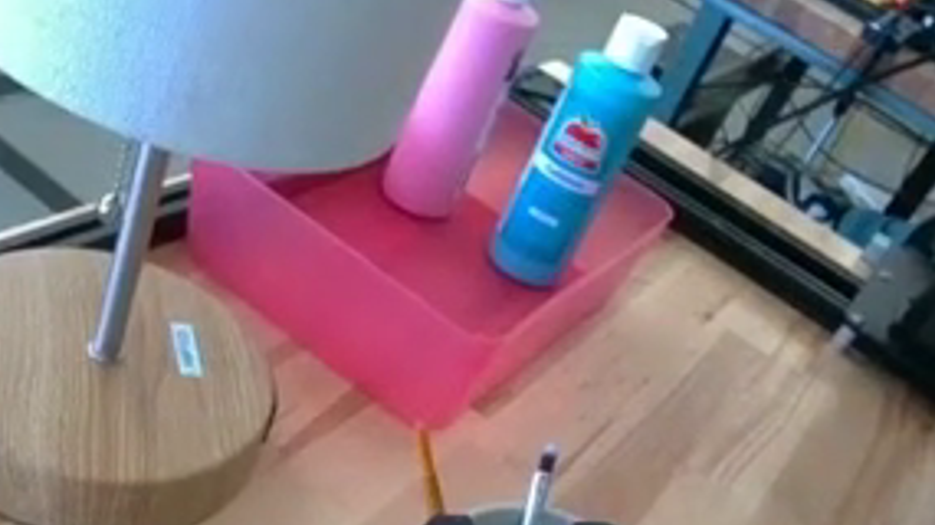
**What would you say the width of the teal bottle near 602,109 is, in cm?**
4.5

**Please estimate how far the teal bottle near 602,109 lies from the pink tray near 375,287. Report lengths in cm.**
19.2

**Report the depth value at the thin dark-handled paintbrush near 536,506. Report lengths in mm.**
328

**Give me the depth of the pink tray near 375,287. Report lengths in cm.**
48.9

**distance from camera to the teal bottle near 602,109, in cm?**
59.0

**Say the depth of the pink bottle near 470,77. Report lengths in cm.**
61.9

